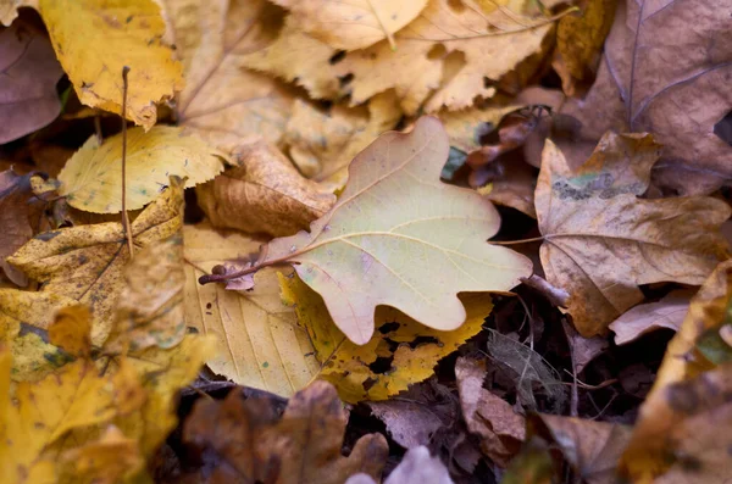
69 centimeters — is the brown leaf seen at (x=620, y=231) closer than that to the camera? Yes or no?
Yes
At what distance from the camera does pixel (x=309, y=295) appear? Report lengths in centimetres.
27.7 centimeters
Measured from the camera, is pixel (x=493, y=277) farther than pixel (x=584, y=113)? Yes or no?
No
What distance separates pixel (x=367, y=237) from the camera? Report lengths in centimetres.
27.7 centimeters
